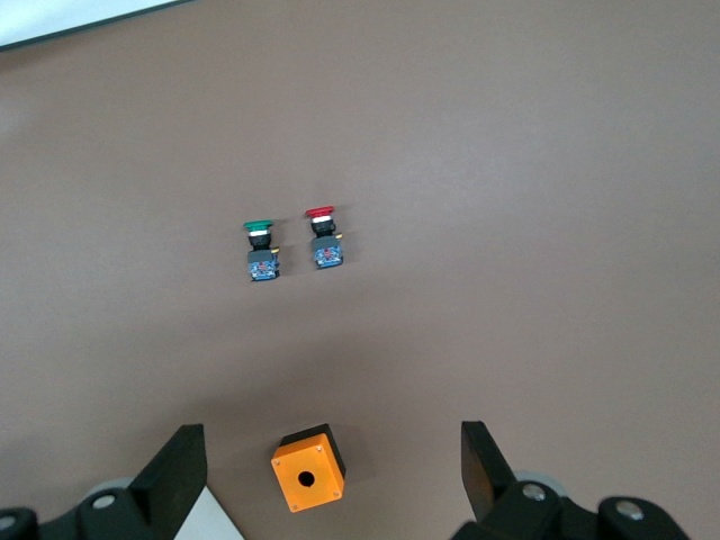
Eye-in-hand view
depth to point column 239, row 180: 23.2 inches.
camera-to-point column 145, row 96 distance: 23.0 inches.
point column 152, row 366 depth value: 24.5 inches.
